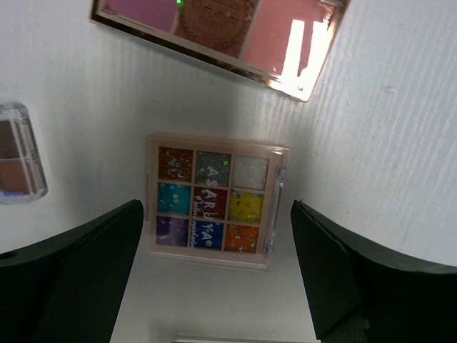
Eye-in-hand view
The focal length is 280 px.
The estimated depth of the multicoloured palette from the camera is 6 inches.
